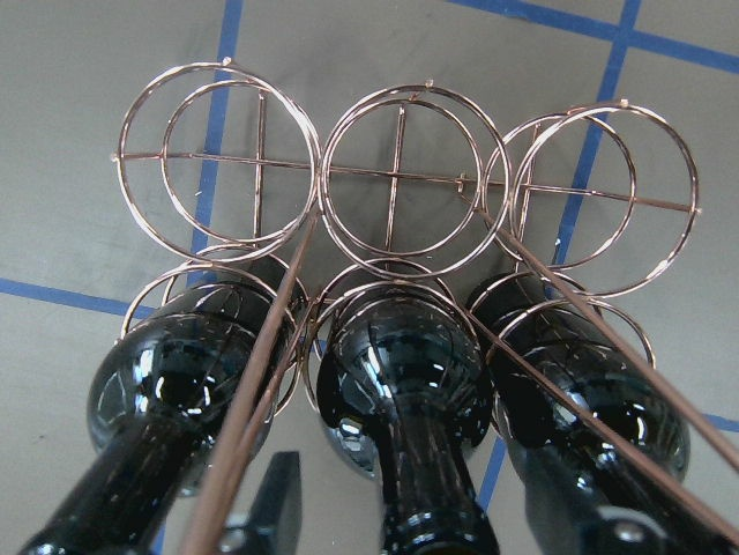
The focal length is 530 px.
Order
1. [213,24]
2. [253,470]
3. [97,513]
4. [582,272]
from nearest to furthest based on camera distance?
[97,513], [213,24], [582,272], [253,470]

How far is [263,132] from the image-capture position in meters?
0.335

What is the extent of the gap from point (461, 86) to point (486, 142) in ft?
0.126

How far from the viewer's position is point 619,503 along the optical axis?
125mm

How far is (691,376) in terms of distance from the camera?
1.262 ft

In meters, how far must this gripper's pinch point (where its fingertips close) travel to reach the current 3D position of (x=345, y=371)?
0.057

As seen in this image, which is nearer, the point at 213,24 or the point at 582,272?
the point at 213,24

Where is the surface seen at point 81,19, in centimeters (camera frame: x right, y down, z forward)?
(-17.7, -15.3, 31.9)

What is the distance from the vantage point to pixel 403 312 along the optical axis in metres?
0.221

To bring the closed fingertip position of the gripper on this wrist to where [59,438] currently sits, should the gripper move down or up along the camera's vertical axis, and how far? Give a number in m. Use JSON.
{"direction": "down", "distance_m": 0.059}

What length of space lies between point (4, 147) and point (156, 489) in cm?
29.3

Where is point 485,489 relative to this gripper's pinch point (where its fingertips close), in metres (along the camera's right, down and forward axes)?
(0.072, 0.103, 0.243)

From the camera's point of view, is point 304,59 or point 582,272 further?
point 582,272

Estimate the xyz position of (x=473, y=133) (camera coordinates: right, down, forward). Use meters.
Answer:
(0.062, -0.089, 0.339)

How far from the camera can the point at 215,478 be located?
0.457ft

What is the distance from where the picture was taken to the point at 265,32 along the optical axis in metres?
0.323

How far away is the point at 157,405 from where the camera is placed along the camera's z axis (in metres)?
0.177

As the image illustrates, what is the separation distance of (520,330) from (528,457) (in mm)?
65

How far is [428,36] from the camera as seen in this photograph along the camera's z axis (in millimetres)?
326

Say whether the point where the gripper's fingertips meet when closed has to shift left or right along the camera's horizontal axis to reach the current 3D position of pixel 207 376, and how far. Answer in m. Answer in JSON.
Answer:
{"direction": "left", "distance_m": 0.071}

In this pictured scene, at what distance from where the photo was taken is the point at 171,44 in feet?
1.061

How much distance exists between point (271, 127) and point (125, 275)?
0.460 ft

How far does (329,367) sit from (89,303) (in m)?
0.229

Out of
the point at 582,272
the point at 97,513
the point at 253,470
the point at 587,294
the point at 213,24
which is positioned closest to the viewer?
the point at 97,513

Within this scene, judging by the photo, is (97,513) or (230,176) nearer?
(97,513)

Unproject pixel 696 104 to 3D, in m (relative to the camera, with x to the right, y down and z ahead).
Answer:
(0.205, -0.108, 0.340)

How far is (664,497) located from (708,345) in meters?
0.264
